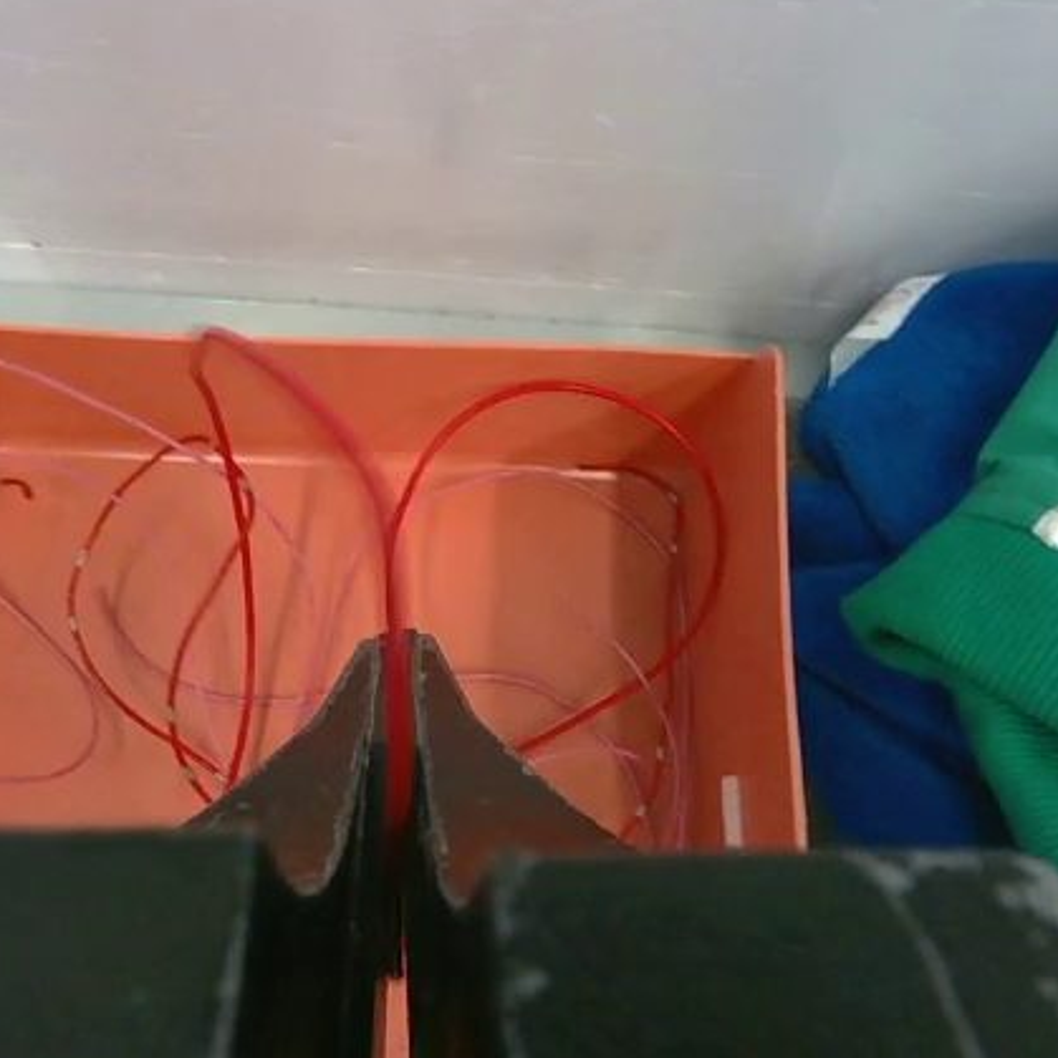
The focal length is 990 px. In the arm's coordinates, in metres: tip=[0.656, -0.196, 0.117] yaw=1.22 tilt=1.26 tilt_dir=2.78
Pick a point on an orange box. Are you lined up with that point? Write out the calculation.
Orange box: pixel (536, 576)
Where the gripper would land, going straight down: (389, 756)
Error right in the picture ≈ 0.037 m
Error up in the picture ≈ 0.044 m
Picture right, in the arm's axes = (cos(yaw), sin(yaw)) = (cos(1.22), sin(1.22)) = (0.344, 0.939)
Picture up, in the arm's axes = (-sin(yaw), cos(yaw)) = (-0.939, 0.344)
Move = error right * picture right + error up * picture up = 0.037 * (0.344, 0.939) + 0.044 * (-0.939, 0.344) = (-0.029, 0.050) m
New position = tip + move = (0.656, -0.196) + (-0.029, 0.050) = (0.627, -0.146) m
Distance to move = sqrt((-0.029)^2 + 0.050^2) = 0.058 m
Lined up (within 0.02 m)? 0.058 >= 0.02, so no
